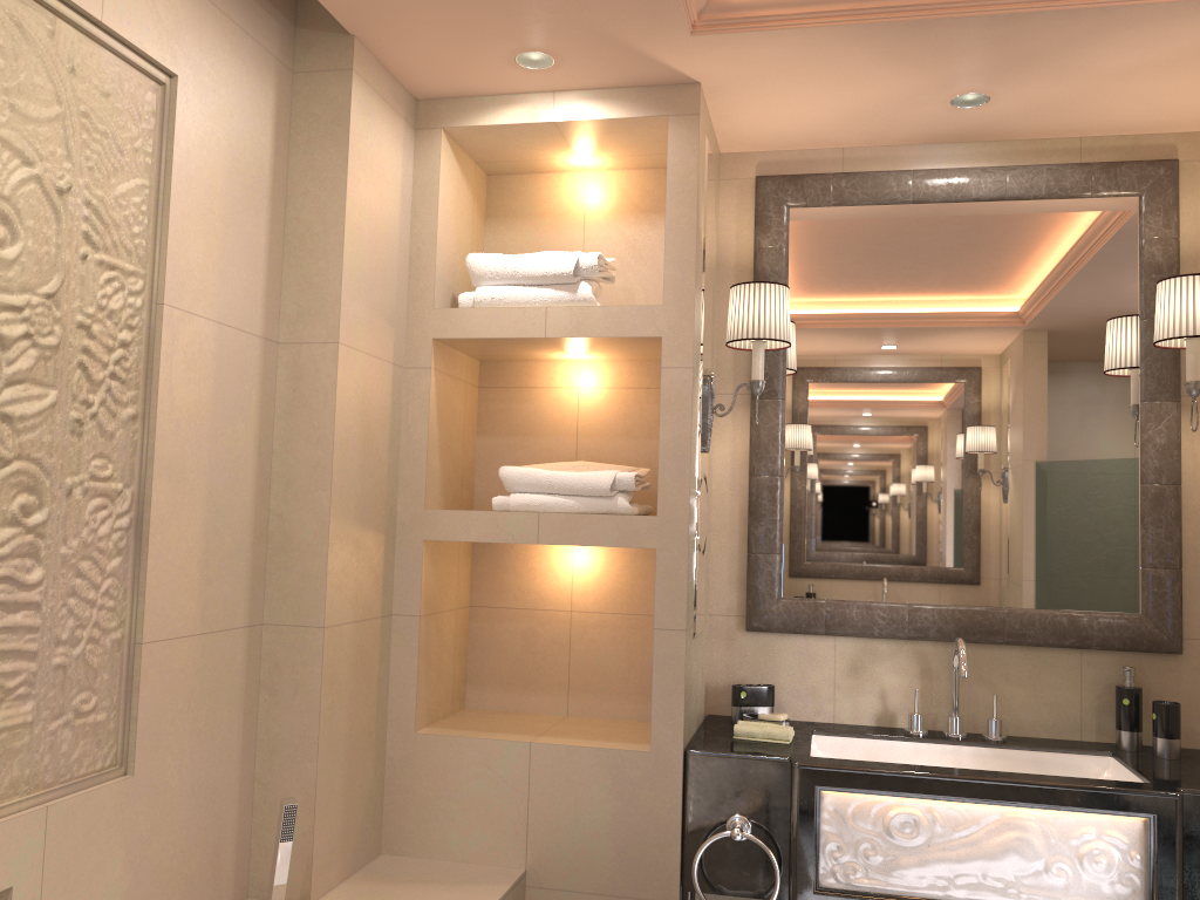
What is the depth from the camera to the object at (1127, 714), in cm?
266.8
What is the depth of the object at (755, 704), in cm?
285.3
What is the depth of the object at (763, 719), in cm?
275.4
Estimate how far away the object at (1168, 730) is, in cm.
258.4
